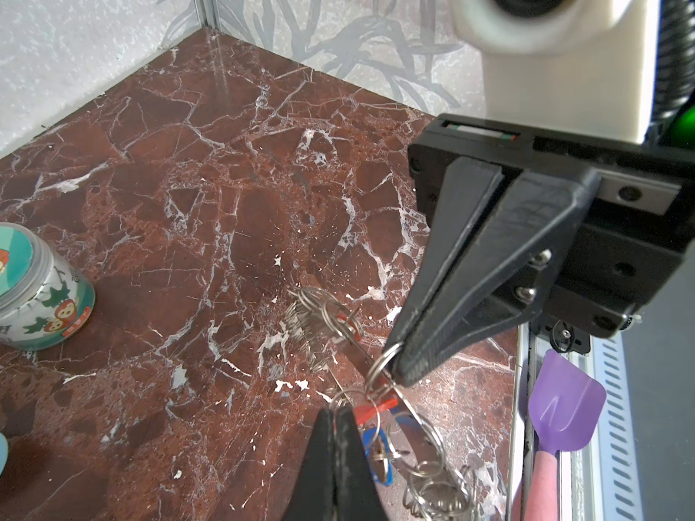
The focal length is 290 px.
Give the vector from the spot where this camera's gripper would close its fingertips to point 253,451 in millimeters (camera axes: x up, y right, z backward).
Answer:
(-115, -84, -175)

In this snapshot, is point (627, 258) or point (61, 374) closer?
point (627, 258)

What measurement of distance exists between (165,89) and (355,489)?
0.621 m

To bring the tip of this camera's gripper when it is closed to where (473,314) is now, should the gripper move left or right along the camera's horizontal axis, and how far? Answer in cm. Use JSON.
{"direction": "right", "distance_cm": 5.8}

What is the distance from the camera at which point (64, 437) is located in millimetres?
250

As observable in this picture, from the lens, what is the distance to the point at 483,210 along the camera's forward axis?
108mm

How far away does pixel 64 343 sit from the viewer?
0.932ft

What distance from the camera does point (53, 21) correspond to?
40.9 centimetres

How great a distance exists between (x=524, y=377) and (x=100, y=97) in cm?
72.2

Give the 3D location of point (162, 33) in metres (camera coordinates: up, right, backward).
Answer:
(0.427, -0.373, -0.570)

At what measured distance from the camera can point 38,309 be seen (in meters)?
0.245

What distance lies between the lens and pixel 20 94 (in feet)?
1.315

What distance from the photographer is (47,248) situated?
25.2 cm

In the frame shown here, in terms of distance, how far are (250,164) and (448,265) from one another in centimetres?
40.4

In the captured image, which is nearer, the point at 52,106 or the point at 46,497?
the point at 46,497

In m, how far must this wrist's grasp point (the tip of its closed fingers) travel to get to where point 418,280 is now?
0.055

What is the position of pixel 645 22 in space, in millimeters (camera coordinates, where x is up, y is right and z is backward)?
(54, 72, -74)

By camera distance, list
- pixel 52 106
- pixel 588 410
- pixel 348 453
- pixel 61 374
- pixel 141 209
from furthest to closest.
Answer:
pixel 52 106 > pixel 141 209 > pixel 588 410 > pixel 61 374 > pixel 348 453

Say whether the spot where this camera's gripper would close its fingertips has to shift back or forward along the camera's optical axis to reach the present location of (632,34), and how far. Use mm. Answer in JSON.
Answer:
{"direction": "back", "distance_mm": 17}

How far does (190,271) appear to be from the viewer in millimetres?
342

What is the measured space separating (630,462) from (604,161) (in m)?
0.378

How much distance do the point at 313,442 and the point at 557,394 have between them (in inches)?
14.18

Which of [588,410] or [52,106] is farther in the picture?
[52,106]

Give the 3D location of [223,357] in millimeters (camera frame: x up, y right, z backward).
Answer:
(-96, -130, -303)

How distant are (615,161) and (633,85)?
0.077 feet

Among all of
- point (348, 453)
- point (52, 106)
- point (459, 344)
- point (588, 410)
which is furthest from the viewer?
point (52, 106)

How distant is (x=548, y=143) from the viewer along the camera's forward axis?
11.4 centimetres
